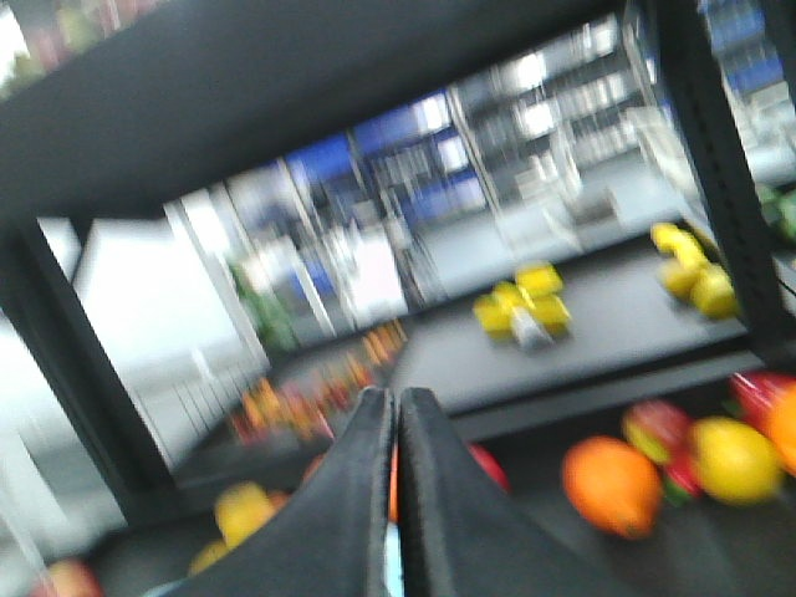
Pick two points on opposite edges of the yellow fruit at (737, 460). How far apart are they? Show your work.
Actual size ≈ 8.6 cm
Endpoints: (733, 419), (742, 503)
Size in the image = √((742 - 733)² + (503 - 419)²) = 84 px
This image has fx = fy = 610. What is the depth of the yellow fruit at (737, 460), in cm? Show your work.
Distance = focal length · actual size / size in the image = 610 · 8.6 / 84 = 62.5 cm
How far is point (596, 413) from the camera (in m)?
0.836
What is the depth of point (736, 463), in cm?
63.6
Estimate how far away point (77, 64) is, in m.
0.749
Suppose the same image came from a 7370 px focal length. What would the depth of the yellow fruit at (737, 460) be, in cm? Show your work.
Distance = focal length · actual size / size in the image = 7370 · 8.6 / 84 = 754.5 cm
